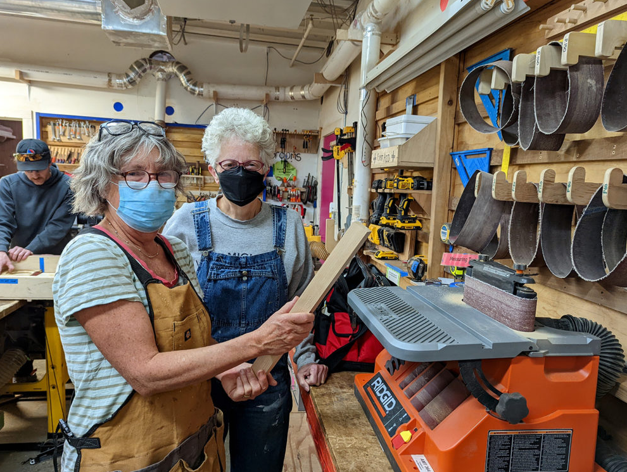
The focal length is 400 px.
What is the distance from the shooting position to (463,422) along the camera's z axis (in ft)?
2.81

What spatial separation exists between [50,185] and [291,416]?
8.77ft

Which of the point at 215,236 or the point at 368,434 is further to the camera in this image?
the point at 215,236

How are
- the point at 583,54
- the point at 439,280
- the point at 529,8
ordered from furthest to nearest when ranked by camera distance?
the point at 439,280 > the point at 529,8 > the point at 583,54

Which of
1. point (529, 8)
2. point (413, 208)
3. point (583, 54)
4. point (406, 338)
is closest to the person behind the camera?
point (406, 338)

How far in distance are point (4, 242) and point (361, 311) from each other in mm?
3018

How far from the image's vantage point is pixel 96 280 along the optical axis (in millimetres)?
885

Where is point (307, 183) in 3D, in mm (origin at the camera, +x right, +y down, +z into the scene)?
(-97, -837, 6405)

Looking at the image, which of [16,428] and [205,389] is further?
[16,428]

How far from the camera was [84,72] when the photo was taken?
566 cm

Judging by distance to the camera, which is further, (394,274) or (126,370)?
(394,274)

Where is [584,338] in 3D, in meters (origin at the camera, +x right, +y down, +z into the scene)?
(0.58, 0.22, 0.86)

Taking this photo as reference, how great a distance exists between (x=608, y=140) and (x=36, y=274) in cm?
289

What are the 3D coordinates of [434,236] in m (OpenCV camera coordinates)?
(0.68, 0.00, 2.26)

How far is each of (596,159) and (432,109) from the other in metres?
1.50

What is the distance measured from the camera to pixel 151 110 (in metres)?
6.15

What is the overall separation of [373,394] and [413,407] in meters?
0.21

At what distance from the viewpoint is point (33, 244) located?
3.18m

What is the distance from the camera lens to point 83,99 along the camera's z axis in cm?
591

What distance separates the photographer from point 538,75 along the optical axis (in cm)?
111

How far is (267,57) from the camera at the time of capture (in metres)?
6.10

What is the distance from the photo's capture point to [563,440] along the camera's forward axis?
86cm

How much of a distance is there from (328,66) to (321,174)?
197 centimetres
